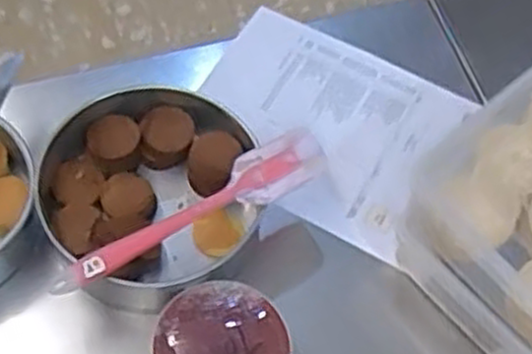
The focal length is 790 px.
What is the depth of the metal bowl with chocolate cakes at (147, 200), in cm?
73.4
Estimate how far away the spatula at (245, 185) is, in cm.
67.7
